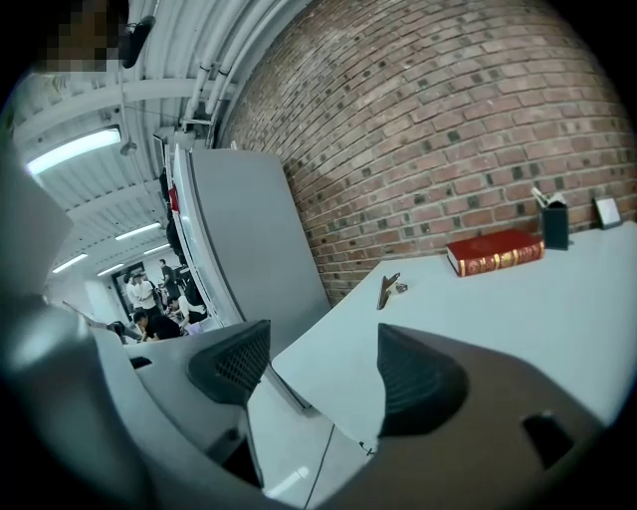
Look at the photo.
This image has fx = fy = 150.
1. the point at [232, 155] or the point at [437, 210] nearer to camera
the point at [437, 210]
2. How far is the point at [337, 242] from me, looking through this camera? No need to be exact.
816 millimeters
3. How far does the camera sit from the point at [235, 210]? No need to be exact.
585 millimeters
